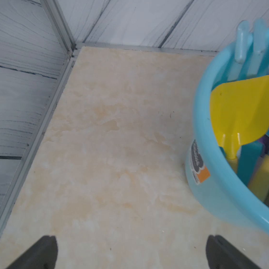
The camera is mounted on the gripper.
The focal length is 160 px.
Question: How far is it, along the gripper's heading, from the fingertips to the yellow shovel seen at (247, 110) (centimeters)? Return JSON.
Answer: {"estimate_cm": 11.1}

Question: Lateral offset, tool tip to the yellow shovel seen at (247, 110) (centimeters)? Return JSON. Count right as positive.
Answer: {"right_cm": 13.4}

